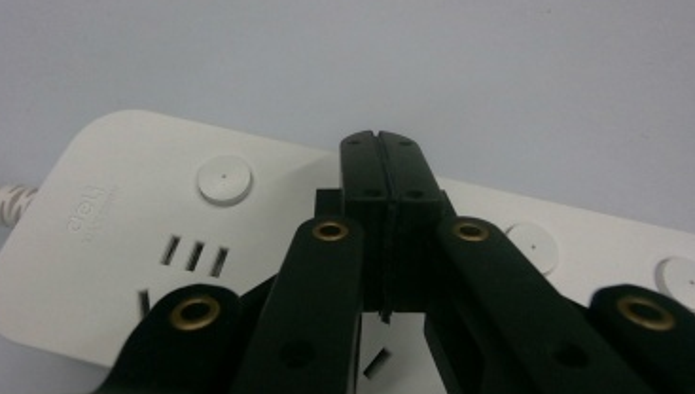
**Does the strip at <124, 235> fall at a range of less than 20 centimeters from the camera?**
Yes

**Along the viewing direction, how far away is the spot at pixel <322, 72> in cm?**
About 18.0 centimeters

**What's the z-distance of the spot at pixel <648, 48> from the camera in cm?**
About 20.4 centimeters

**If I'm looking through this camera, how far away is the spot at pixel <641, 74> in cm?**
About 19.5 centimeters

